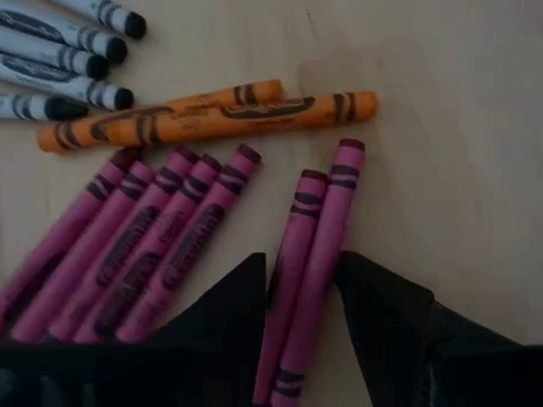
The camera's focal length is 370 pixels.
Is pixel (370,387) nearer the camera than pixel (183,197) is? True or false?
True.
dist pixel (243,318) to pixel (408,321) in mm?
31 mm or so.
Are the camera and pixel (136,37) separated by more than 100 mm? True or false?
True.
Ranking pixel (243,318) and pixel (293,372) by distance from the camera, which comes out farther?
That's pixel (293,372).
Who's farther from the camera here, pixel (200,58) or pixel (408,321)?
The farther one is pixel (200,58).
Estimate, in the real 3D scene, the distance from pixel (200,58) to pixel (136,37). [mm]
Estimated: 25 mm.
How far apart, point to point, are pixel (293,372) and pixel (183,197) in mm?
Somewhere around 61 mm.
